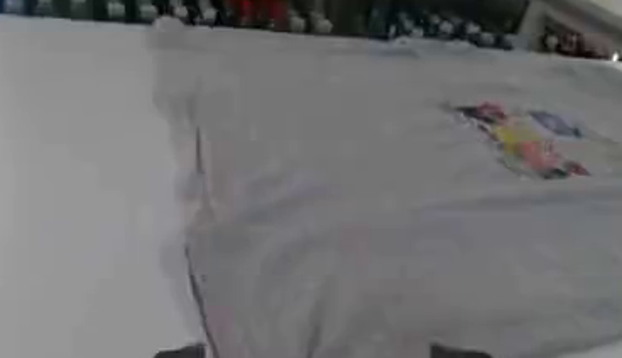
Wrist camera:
dist the spot at pixel [386, 260] to the T-shirt at [457, 205]:
3.7 inches.
Distance (the spot at pixel [448, 216], the spot at pixel [301, 196]):
4.0 inches.
camera-to-spot at pixel [352, 345] distance:
10.6 inches.
camera depth of the T-shirt at [457, 205]:
15.6 inches.
farther from lens, the spot at pixel [354, 90] or the spot at pixel [413, 156]:
The spot at pixel [354, 90].
depth reading for the spot at pixel [448, 216]:
15.0 inches.
the spot at pixel [354, 90] to the spot at pixel [352, 345] dist:
12.3 inches.
